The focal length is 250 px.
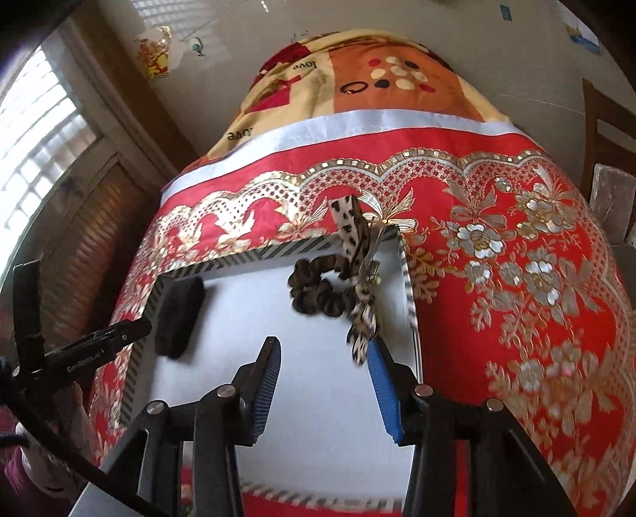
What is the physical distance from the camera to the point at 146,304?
28.0cm

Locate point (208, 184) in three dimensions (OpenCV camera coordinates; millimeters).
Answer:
(-202, -176, 385)

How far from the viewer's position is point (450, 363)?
0.168 metres

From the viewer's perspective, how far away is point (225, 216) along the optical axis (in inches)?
13.61

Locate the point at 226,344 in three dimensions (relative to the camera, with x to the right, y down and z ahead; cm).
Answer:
(-10.0, 6.7, 24.4)

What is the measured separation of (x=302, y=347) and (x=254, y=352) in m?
0.051

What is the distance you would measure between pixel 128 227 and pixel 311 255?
24.46 inches

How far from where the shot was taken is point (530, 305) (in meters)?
0.160

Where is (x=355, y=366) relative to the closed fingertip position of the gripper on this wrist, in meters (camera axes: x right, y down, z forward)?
(0.028, 0.032, 0.062)

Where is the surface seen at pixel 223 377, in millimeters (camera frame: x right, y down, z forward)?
(-99, 97, 224)

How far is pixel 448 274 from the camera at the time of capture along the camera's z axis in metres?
0.207

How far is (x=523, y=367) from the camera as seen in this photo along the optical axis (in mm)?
139

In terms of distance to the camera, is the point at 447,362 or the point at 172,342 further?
the point at 172,342

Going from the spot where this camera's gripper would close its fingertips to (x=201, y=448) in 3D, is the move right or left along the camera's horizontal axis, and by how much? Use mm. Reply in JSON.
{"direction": "left", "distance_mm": 33}

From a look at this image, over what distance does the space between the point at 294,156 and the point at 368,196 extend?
0.413 ft

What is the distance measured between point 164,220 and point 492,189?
0.564m

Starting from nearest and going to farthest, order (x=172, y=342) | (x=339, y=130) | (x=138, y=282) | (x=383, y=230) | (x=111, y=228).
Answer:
(x=383, y=230) < (x=172, y=342) < (x=339, y=130) < (x=138, y=282) < (x=111, y=228)

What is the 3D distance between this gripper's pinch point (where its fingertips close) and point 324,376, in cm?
7.8

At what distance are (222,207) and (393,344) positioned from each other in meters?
0.318

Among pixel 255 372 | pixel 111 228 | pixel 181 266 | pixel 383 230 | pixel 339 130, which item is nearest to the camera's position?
pixel 255 372

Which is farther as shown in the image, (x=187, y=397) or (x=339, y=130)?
(x=339, y=130)

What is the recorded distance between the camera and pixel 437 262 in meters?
0.217

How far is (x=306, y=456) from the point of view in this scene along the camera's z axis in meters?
0.162

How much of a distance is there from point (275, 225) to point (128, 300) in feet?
1.146

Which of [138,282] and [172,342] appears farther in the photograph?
[138,282]

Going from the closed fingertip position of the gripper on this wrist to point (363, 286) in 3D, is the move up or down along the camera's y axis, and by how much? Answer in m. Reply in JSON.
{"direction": "up", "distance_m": 0.033}

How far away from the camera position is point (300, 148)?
316 millimetres
